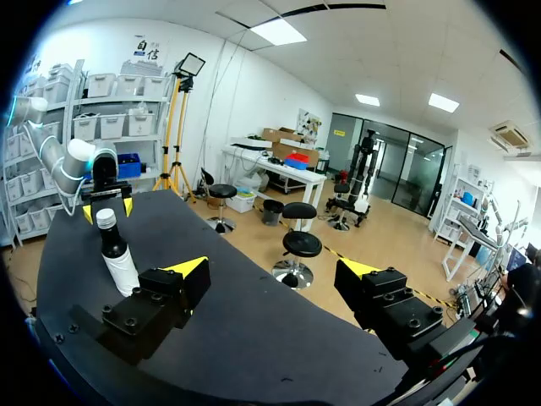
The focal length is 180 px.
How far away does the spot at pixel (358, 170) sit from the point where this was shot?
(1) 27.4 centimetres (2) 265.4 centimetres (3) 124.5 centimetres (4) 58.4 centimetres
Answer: (2)
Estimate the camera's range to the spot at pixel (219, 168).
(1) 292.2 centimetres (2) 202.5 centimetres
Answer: (1)
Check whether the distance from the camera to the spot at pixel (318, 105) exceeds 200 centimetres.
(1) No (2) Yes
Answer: (2)
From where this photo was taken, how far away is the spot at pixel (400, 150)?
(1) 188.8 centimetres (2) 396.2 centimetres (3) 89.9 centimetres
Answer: (2)
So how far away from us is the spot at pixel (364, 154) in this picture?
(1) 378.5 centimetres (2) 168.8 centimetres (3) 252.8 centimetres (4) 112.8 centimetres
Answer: (3)
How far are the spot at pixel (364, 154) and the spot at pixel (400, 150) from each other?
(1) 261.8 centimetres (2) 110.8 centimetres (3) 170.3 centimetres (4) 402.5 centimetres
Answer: (1)
